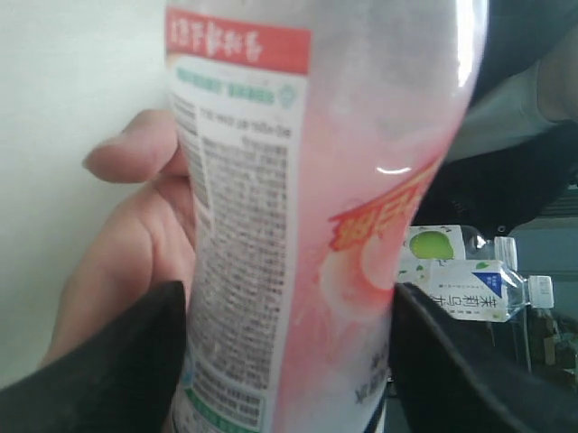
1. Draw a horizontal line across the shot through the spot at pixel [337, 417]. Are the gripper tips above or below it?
In the shot, the gripper tips are above the spot at pixel [337, 417].
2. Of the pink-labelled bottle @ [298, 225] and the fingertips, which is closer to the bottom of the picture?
The fingertips are nearer the bottom of the picture than the pink-labelled bottle @ [298, 225].
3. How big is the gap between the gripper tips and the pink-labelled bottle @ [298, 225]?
4.1 centimeters in a straight line.
